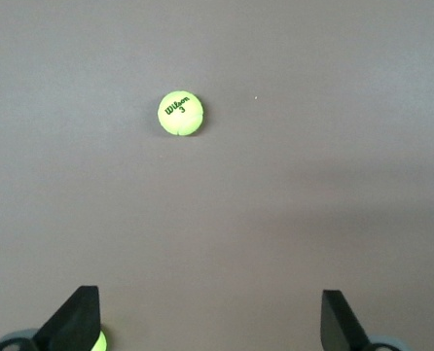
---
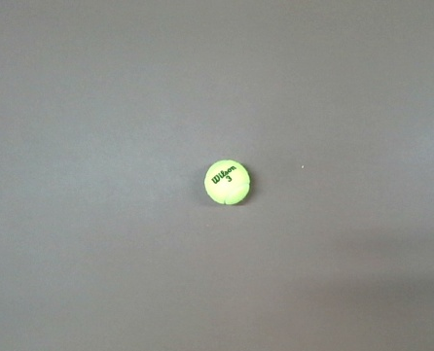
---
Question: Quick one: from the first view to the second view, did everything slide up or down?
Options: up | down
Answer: down

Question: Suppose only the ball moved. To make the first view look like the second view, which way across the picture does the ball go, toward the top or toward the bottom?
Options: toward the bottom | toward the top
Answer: toward the bottom

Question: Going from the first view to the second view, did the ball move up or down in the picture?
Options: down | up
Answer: down

